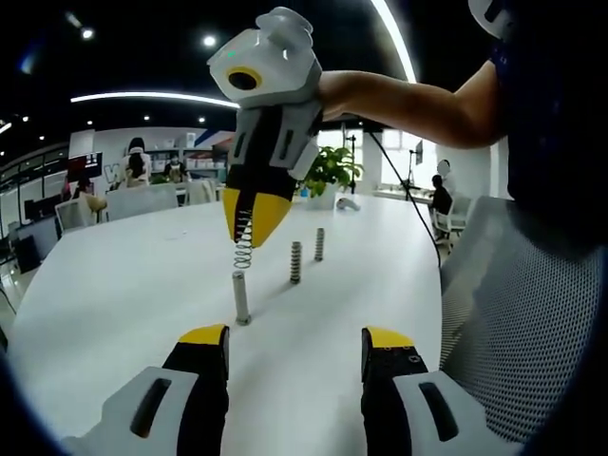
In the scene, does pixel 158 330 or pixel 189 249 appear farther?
pixel 189 249

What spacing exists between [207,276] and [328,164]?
0.73 metres

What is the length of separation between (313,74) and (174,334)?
0.27m

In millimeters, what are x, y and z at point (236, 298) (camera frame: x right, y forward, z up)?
(-63, 182, -61)

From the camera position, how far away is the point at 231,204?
16.5cm

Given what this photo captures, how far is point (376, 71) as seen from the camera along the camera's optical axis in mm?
2319

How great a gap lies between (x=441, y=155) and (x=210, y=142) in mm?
5705

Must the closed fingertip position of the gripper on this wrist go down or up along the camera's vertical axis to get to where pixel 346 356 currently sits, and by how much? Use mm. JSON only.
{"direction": "down", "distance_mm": 49}

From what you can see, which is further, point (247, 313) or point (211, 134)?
point (211, 134)

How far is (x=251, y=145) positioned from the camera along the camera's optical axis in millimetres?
161

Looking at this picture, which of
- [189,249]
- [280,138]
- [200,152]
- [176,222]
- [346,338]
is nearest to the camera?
[280,138]

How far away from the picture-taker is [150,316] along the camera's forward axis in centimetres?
17.2

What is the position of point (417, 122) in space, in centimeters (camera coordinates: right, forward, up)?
(15.4, 20.2, 15.1)

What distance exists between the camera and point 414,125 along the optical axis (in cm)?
20.9

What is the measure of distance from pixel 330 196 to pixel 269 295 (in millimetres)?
767

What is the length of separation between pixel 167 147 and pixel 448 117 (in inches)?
197.30

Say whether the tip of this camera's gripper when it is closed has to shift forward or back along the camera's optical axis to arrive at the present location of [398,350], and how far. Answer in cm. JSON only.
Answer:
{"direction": "back", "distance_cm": 3.8}

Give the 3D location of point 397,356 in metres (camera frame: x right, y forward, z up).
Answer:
(0.044, 0.073, -0.055)

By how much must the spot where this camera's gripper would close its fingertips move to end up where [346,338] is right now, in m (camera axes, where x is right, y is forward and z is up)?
(0.041, 0.061, -0.042)

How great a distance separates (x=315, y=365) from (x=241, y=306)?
0.297 ft

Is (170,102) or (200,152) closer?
(170,102)

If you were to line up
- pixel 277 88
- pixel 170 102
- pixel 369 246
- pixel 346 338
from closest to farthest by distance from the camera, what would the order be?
1. pixel 277 88
2. pixel 346 338
3. pixel 369 246
4. pixel 170 102

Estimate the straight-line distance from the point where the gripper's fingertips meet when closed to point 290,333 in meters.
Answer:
0.08

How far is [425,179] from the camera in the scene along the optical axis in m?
3.61

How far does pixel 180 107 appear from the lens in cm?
330.2

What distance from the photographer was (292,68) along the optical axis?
0.10 meters

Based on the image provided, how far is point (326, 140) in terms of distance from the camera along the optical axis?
5206 mm
